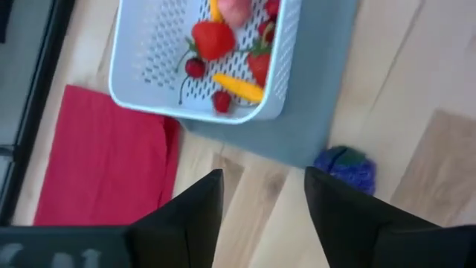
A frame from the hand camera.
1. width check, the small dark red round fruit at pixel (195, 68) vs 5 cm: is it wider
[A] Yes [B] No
[B] No
